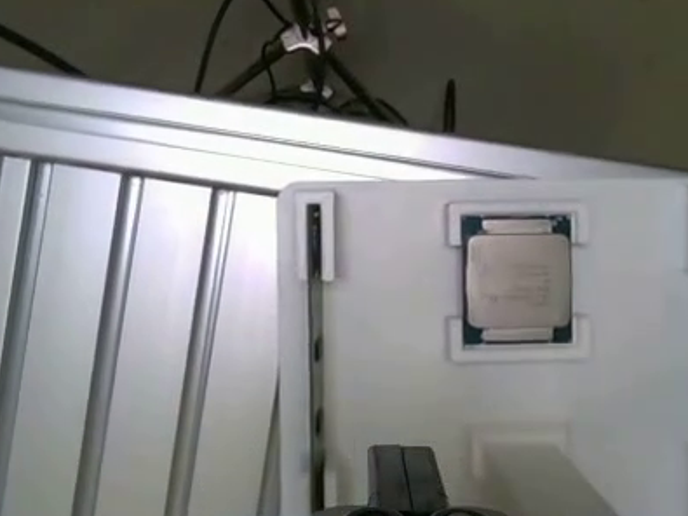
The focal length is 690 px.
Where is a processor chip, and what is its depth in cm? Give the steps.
Position in the image: (518, 257)
Edge pixels: (516, 219), (518, 343)
Span in the image = sqrt((518 - 516)**2 + (343 - 219)**2) = 124 px
True span ~ 5.0 cm
Distance = focal length * true span / span in the image = 690 * 5.0 / 124 = 27.8 cm
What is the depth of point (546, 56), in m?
1.17
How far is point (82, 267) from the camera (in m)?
0.29
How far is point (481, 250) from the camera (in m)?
0.28
